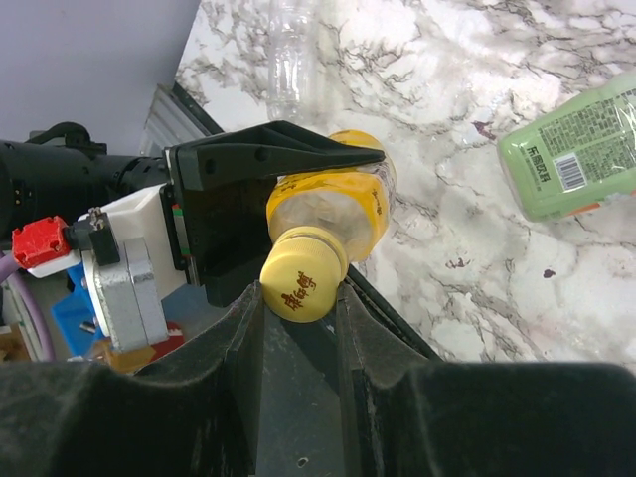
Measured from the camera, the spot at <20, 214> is 7.9 inches away.
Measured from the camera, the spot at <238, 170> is 8.2 inches away.
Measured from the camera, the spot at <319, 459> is 21.1 inches away.
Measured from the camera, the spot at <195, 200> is 8.1 inches away.
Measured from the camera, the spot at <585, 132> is 10.3 inches away.
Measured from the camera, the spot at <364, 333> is 3.7 inches away.
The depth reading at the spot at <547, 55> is 13.3 inches.
